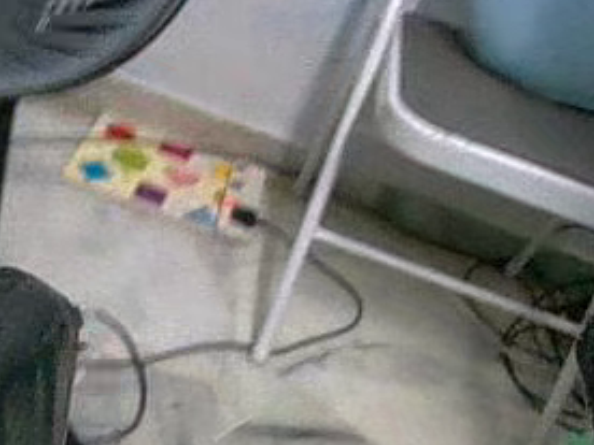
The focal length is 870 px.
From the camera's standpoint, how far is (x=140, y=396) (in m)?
1.016

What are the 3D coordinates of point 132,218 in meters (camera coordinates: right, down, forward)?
(-0.236, -0.005, 1.245)

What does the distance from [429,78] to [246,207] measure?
385 millimetres

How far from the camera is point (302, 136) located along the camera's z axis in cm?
140.5

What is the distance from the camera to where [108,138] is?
1.366 metres

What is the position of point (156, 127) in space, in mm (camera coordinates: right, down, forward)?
(-229, -150, 1417)

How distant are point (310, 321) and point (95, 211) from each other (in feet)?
1.113

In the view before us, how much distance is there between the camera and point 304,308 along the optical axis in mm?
1217

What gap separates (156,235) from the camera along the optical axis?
4.046 ft

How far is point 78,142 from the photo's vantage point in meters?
1.333

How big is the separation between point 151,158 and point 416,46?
1.529 ft

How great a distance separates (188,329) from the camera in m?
1.115

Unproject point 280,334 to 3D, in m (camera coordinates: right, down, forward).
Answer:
(-0.023, 0.151, 1.165)

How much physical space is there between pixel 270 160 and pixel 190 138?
13.3 cm

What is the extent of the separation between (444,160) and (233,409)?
1.263ft

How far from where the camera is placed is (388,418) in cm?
111.6

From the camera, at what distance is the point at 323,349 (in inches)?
46.08
